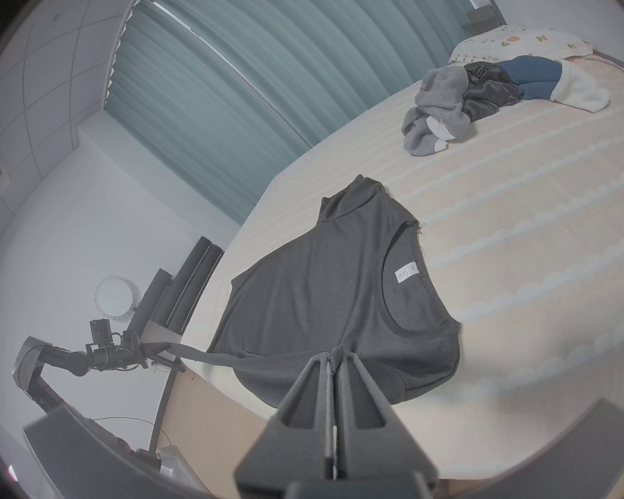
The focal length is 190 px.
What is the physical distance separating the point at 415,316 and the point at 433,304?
25mm

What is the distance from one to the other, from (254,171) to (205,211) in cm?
97.9

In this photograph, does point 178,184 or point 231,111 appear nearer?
point 231,111

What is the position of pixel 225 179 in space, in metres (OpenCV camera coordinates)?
(-1.033, -0.826, 2.138)

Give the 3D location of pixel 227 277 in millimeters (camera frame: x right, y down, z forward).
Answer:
(-383, 124, 839)

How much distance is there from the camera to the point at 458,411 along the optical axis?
4.53 inches

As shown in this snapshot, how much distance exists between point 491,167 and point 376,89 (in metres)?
1.415

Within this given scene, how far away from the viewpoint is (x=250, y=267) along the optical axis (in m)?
0.692

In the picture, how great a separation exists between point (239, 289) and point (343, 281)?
442 mm

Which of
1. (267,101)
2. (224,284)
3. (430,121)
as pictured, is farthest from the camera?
(267,101)

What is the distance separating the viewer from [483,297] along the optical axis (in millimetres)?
154

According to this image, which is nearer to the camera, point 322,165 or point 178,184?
point 322,165

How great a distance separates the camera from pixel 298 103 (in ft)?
4.441

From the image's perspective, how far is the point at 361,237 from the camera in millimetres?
343

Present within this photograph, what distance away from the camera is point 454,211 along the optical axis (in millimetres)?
237

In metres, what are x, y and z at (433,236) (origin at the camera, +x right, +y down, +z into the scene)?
(0.171, -0.020, 0.243)

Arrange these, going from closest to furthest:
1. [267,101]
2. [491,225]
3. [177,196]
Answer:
[491,225], [267,101], [177,196]

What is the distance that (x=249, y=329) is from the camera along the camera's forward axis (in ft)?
1.419

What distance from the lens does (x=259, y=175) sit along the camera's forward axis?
2.021 meters

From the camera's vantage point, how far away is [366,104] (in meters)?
1.244

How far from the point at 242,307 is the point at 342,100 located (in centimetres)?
157.2

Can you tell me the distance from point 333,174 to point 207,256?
7.099ft

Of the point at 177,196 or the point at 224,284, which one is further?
the point at 177,196
